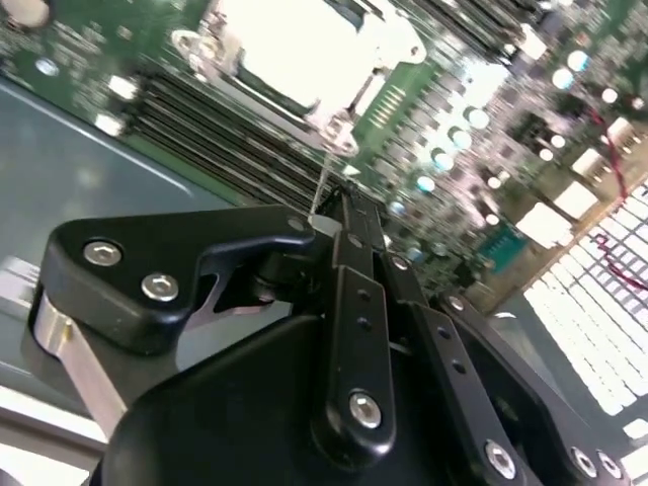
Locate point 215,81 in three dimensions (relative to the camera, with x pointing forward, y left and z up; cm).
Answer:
(19.6, 5.3, 7.8)

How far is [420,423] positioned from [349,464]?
2.1cm

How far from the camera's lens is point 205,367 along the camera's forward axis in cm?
6.9

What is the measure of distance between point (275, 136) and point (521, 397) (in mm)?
165

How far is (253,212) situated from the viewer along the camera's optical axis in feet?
0.366

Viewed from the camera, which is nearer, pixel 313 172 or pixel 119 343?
pixel 119 343

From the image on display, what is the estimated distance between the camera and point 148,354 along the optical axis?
0.074 m

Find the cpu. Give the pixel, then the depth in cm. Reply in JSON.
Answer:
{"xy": [299, 46], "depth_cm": 18.4}

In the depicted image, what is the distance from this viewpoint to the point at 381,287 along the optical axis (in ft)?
0.338

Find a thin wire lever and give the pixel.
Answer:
[326, 172]

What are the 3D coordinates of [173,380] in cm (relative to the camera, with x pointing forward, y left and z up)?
(6.4, 2.4, -2.3)

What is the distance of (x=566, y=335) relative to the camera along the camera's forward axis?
18.2cm

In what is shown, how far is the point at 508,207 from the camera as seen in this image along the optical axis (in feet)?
0.725

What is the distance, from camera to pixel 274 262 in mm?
109

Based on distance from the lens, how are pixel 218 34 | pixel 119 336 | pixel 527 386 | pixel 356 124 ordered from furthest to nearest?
pixel 356 124 → pixel 218 34 → pixel 527 386 → pixel 119 336

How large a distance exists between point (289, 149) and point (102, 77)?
0.099m

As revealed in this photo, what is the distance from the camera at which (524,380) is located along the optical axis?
0.098 meters

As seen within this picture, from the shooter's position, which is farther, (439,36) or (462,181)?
(462,181)

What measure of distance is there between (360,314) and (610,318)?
140 millimetres
